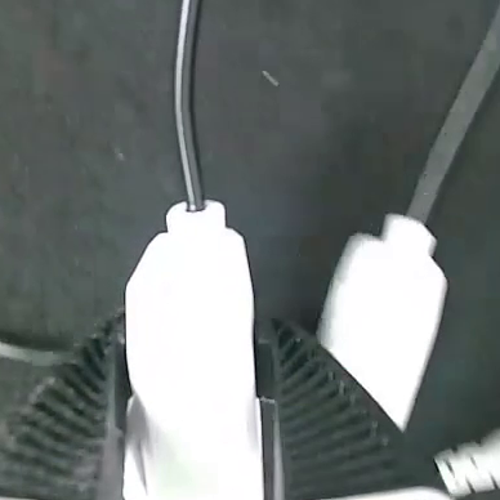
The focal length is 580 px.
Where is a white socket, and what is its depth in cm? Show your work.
Position in the image: (190, 282)
Edge pixels: (126, 362), (254, 362)
Size in the image = 254 - 126 = 128 px
Physical size ≈ 2.5 cm
Depth = focal length · physical size / size in the image = 580 · 2.5 / 128 = 11.3 cm
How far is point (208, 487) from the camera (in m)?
0.120
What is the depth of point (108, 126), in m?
0.161
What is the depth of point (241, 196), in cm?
16.5
